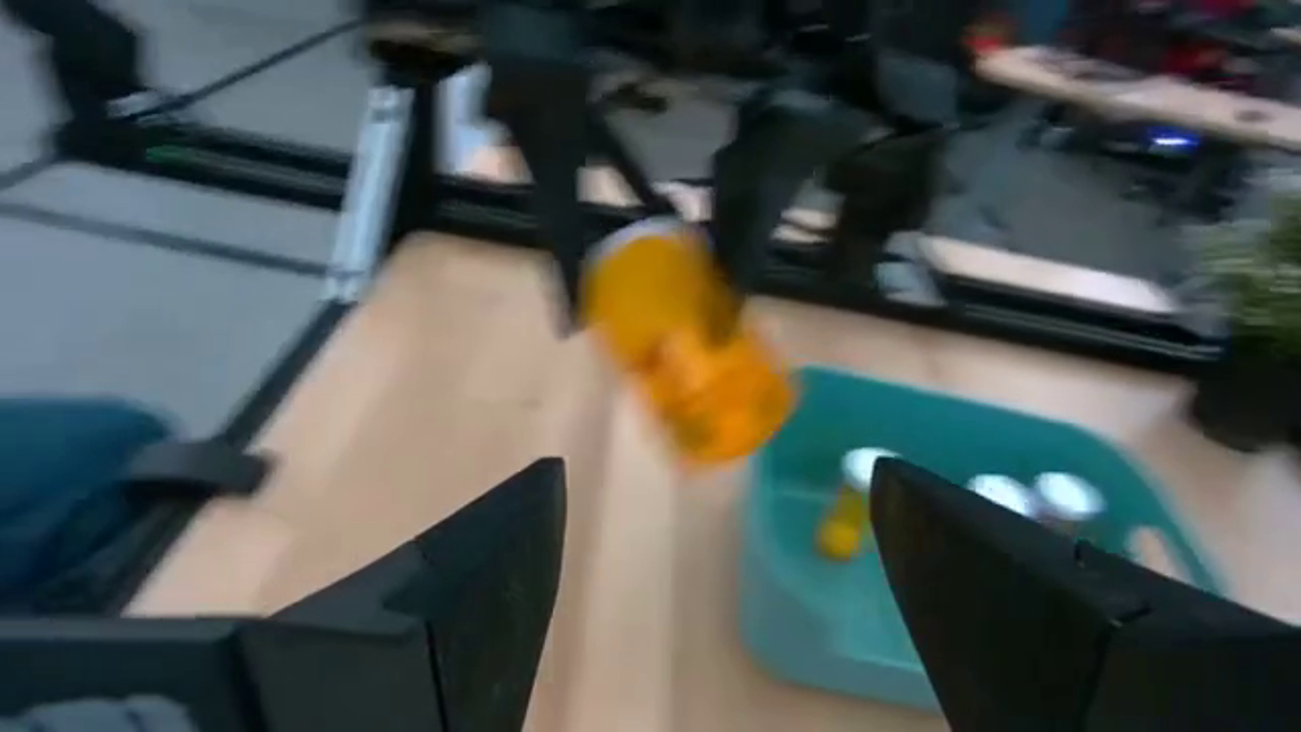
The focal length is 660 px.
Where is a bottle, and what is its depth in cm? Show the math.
Pixel: (661, 306)
Edges: (618, 230), (749, 453)
Size in the image = sqrt((749 - 618)^2 + (453 - 230)^2) = 259 px
True size ≈ 7.5 cm
Distance from the camera = focal length * true size / size in the image = 660 * 7.5 / 259 = 19.1 cm
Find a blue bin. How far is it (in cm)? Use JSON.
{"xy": [824, 631], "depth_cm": 24.1}
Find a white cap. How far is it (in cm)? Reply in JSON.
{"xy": [850, 464], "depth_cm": 31.6}
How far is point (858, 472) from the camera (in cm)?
31.3
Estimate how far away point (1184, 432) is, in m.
0.502
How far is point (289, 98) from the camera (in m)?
2.600
